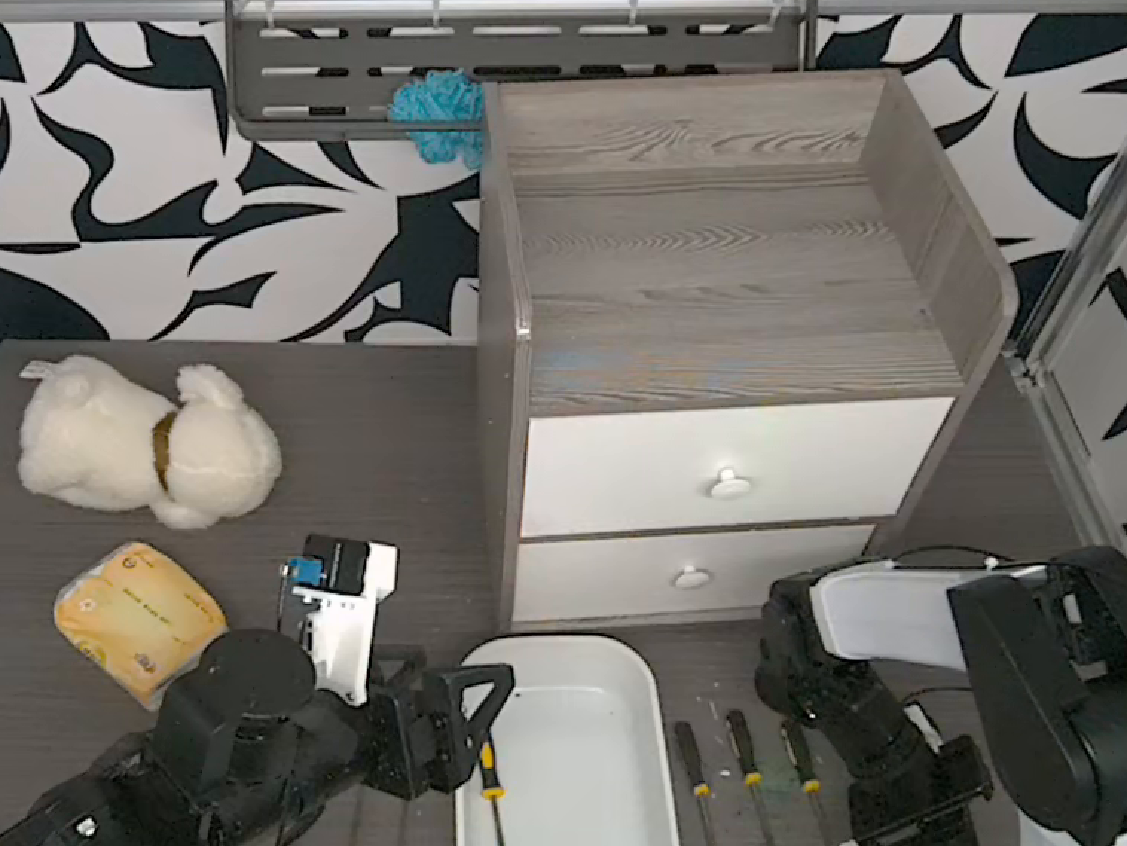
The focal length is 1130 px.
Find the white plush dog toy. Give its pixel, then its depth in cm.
(92, 437), 99.9 cm
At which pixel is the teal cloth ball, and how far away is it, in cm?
(445, 113), 92.1 cm
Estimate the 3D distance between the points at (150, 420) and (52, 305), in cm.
27.7
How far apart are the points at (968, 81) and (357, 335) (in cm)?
65.7
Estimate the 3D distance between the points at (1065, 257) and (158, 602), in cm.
98.0
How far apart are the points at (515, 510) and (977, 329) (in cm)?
33.8
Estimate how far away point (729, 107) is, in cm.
87.4
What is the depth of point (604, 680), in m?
0.936
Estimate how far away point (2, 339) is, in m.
1.245
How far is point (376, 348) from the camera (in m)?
1.240
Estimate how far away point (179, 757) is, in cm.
52.5
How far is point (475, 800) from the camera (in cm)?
90.6
